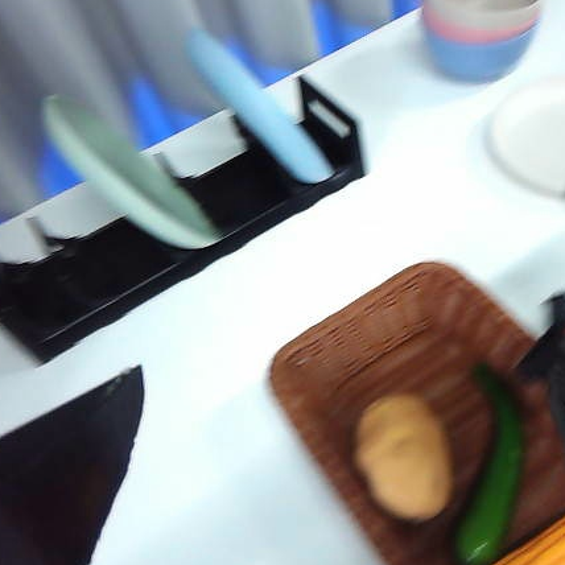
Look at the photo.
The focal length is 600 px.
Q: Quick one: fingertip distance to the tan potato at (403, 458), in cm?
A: 31.0cm.
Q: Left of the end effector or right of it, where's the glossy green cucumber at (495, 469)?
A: Pretty sure it's right.
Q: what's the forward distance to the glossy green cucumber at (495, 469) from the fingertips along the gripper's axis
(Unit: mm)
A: The glossy green cucumber at (495, 469) is 249mm ahead.
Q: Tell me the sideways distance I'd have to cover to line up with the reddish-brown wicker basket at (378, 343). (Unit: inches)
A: From here, 1.0in to the right.
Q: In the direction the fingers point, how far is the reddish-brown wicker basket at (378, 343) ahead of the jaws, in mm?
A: The reddish-brown wicker basket at (378, 343) is 366mm ahead.
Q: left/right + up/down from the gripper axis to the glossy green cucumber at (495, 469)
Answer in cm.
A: The gripper should go 10.8cm to the right and 22.7cm down.
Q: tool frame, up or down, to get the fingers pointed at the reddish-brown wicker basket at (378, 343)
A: The gripper should go down.
